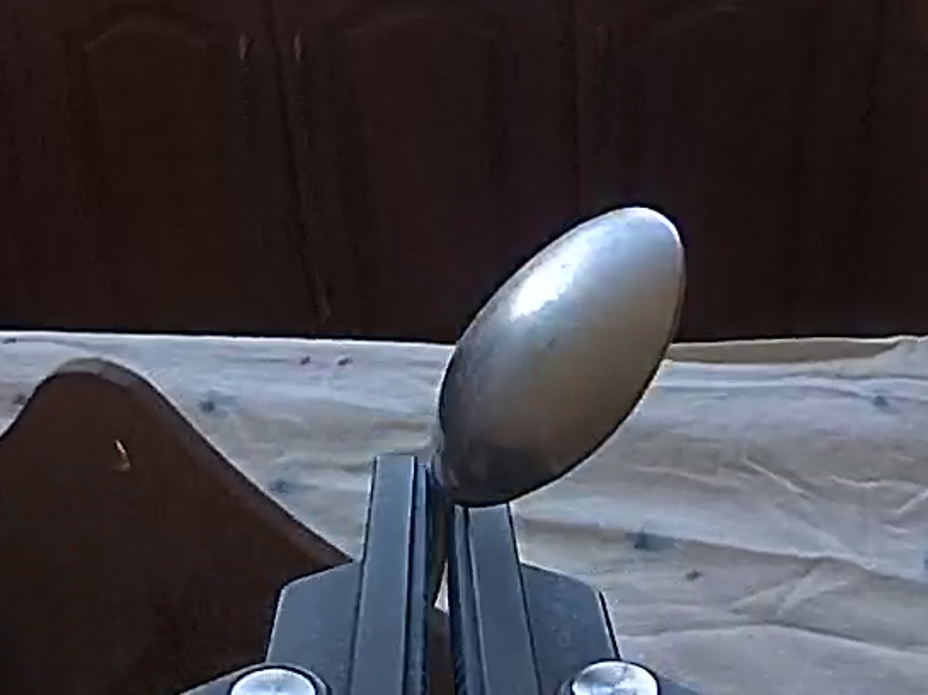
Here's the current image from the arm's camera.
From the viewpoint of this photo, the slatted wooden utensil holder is 7 inches away.
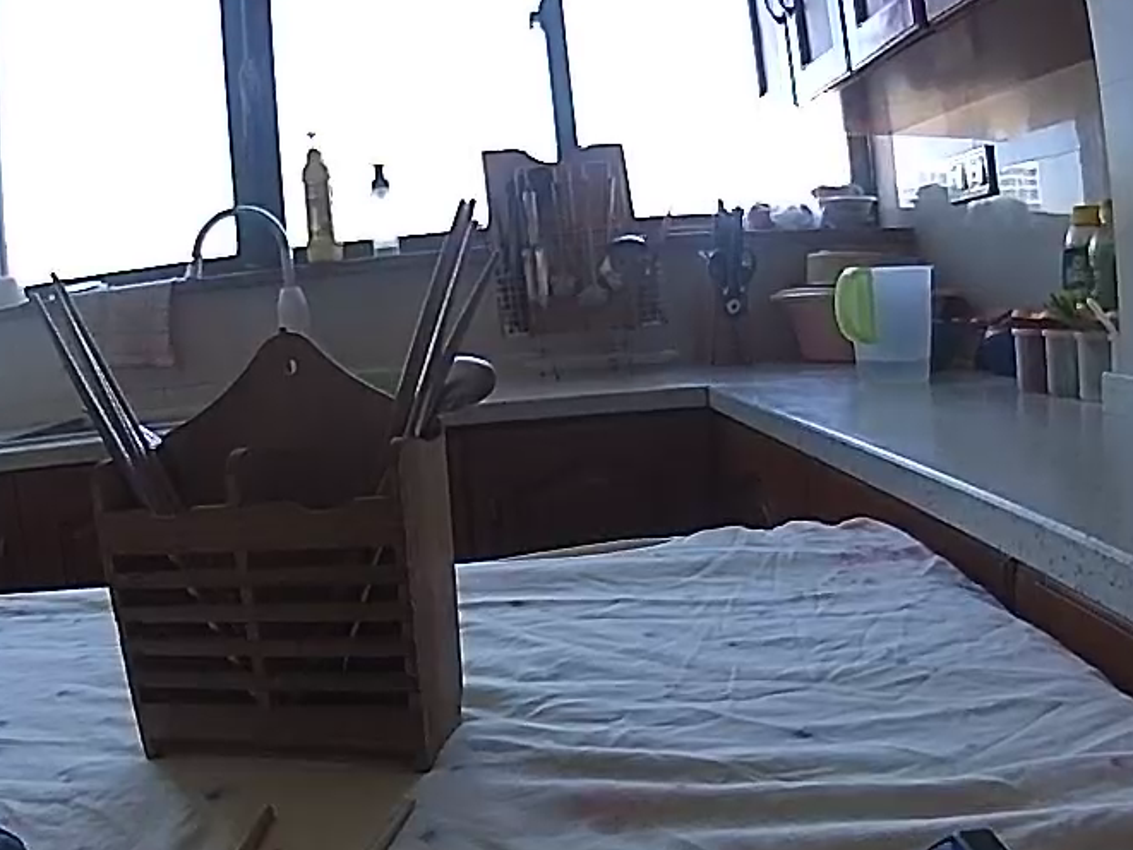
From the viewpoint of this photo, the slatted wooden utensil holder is 17 inches away.
